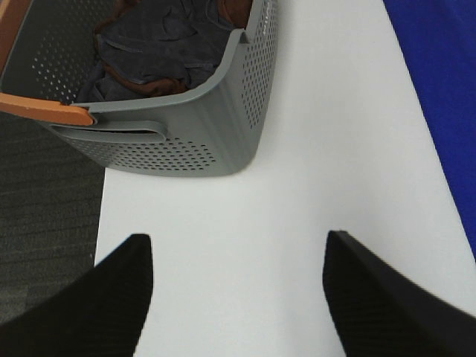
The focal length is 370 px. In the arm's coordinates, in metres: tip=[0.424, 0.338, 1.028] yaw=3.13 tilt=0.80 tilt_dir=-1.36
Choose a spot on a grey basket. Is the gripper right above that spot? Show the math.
Grey basket: pixel (202, 132)
Spot straight below the gripper: (289, 303)
Offset right in the image ≈ -0.068 m
Offset up in the image ≈ 0.146 m
Image right, in the arm's axes = (cos(yaw), sin(yaw)) = (cos(3.13), sin(3.13)) = (-1.000, 0.012)
Image up, in the arm's axes = (-sin(yaw), cos(yaw)) = (-0.012, -1.000)
Move = offset right × image right + offset up × image up = -0.068 × (-1.000, 0.012) + 0.146 × (-0.012, -1.000) = (0.066, -0.147) m
New position = tip + move = (0.424, 0.338) + (0.066, -0.147) = (0.490, 0.191) m
Length of the move = √(0.066² + (-0.147)²) = 0.161 m
Lined up (within 0.02 m)? 0.161 ≥ 0.02, so no
